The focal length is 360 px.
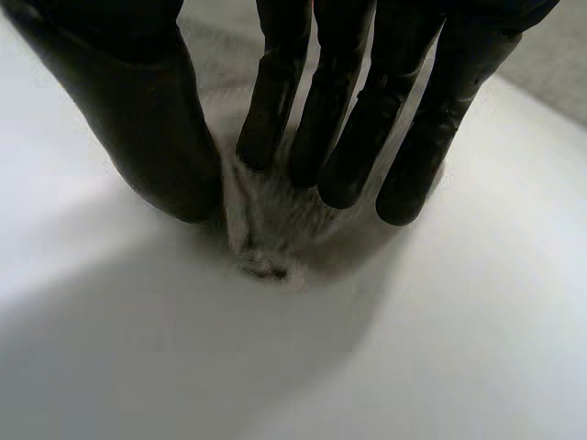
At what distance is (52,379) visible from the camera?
0.120 metres

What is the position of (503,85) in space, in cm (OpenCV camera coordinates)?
(30.0, -18.5, 50.5)

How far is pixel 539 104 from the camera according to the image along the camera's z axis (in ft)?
1.660

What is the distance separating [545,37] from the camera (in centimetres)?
48.7

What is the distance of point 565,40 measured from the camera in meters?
0.476

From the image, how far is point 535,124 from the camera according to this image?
415 mm

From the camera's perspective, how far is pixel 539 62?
1.642ft

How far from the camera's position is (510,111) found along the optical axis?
0.419 meters

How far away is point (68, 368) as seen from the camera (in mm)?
123

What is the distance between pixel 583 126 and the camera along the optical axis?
1.630 ft
